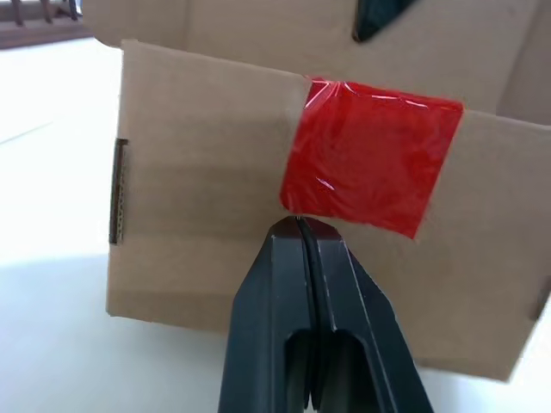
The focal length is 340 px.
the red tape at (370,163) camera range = 9.4 cm
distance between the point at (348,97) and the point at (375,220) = 3.6 cm
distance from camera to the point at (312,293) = 6.5 cm
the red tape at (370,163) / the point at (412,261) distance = 3.2 cm
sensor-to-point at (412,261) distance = 10.0 cm
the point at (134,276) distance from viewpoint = 10.0 cm
